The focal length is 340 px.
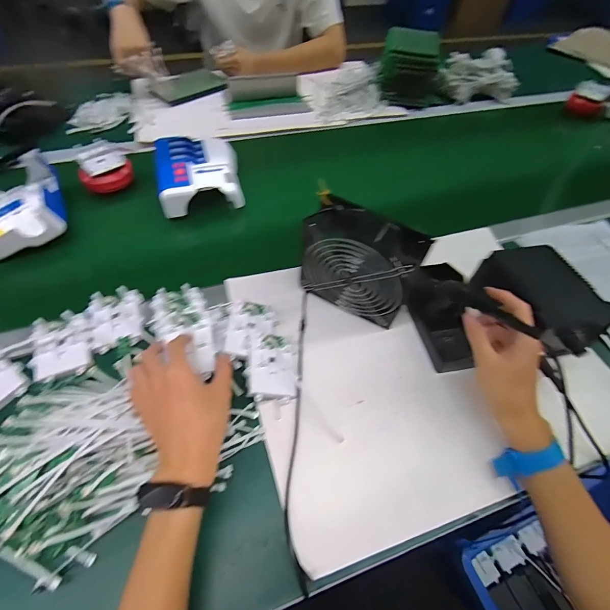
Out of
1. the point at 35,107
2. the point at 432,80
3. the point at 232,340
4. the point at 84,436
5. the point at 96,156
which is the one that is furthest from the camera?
the point at 432,80

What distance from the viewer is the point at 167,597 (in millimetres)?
264

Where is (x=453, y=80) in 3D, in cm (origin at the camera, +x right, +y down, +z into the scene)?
(38.1, -57.7, 88.5)

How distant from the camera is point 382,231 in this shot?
39.8cm

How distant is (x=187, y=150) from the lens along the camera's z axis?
62.1cm

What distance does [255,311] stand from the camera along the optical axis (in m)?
0.474

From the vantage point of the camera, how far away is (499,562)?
660 millimetres

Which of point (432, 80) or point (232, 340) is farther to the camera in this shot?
point (432, 80)

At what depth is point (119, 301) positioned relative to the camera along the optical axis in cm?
47.6

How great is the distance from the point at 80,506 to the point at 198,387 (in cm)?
15.9

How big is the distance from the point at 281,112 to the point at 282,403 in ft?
2.407

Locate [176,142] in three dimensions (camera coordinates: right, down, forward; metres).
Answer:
(-0.236, -0.299, 0.634)

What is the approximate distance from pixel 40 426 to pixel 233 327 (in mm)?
230

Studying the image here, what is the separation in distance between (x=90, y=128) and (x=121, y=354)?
0.585 m

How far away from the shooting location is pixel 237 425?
1.316 feet

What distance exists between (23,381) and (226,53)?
2.850 feet

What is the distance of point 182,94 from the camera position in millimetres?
813

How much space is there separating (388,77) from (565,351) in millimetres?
752

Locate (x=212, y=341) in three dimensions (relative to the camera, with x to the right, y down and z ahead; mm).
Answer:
(-118, 47, 438)

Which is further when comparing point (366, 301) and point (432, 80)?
point (432, 80)

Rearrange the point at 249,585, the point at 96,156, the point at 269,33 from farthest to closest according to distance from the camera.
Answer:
1. the point at 269,33
2. the point at 96,156
3. the point at 249,585

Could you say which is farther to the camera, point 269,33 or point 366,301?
point 269,33

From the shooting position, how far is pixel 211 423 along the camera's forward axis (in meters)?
0.342
